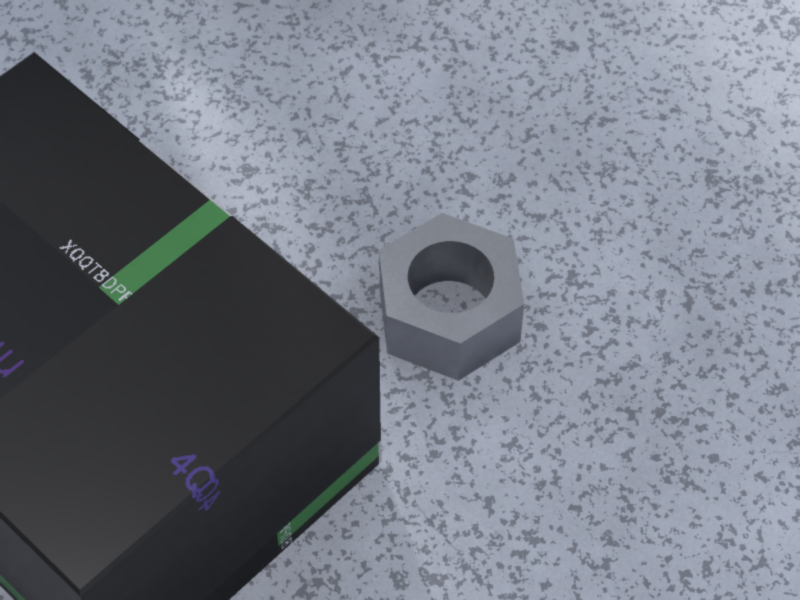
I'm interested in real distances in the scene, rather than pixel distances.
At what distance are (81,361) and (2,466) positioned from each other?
28 millimetres

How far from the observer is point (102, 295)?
39.2 centimetres

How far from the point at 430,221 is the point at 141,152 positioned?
0.075 metres

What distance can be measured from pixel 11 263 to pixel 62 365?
2.8 centimetres

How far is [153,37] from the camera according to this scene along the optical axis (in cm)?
50.4

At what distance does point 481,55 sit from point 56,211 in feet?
0.469

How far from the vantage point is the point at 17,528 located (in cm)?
36.3

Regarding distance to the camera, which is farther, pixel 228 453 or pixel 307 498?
pixel 307 498

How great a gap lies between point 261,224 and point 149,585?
0.398 feet

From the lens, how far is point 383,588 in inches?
16.38

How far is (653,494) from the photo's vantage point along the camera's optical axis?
1.407 ft

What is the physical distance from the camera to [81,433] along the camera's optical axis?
374 millimetres

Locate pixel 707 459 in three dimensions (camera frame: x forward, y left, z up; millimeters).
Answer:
(434, -71, -37)

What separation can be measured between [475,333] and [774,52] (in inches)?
5.10

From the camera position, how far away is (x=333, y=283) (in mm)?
460

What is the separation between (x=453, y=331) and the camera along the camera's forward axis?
17.03 inches

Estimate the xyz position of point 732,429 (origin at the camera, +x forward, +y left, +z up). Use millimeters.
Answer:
(438, -77, -30)

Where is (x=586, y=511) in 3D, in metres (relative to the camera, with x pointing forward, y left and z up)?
(0.426, -0.042, -0.048)

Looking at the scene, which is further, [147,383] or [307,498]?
[307,498]

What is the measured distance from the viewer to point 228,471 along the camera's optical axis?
1.219 feet
